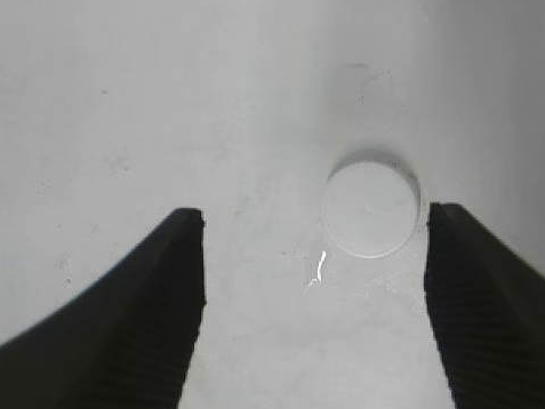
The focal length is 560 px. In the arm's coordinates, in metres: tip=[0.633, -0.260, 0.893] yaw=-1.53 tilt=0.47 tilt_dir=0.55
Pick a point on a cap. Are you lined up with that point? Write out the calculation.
Cap: at (373, 208)
Spot straight below the gripper: (374, 188)
Offset right in the picture ≈ 0.000 m
Offset up in the picture ≈ -0.008 m
Picture right, in the arm's axes = (cos(yaw), sin(yaw)) = (cos(-1.53), sin(-1.53)) = (0.041, -0.999)
Picture up, in the arm's axes = (-sin(yaw), cos(yaw)) = (0.999, 0.041)
Move = offset right * picture right + offset up * picture up = 0.000 * (0.041, -0.999) + (-0.008) * (0.999, 0.041) = (-0.008, 0.000) m
Target = tip + move = (0.633, -0.260) + (-0.008, 0.000) = (0.625, -0.260) m
Length of the move = sqrt((-0.008)^2 + 0.000^2) = 0.008 m
Lined up (within 0.02 m)? 0.008 < 0.02, so yes
